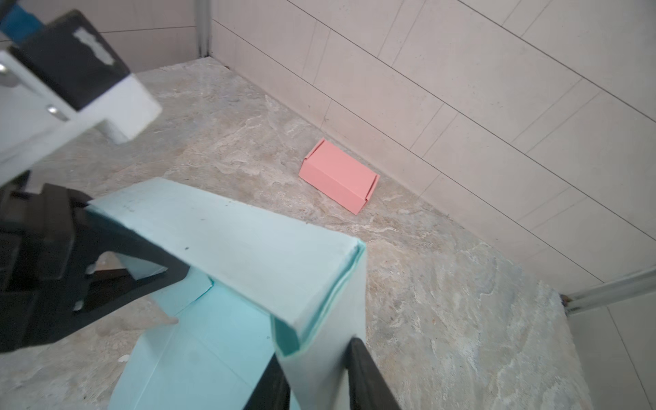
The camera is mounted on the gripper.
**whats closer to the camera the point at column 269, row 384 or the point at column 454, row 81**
point at column 269, row 384

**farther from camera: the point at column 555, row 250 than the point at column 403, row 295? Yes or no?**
yes

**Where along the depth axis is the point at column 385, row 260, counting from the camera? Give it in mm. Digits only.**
450

